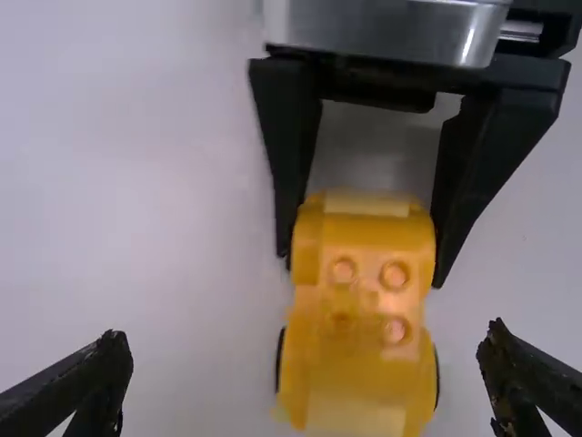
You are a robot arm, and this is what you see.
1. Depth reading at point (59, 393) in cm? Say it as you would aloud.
seven centimetres
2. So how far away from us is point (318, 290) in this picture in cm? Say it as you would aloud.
thirteen centimetres
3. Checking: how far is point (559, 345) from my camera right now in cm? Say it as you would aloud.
fifteen centimetres
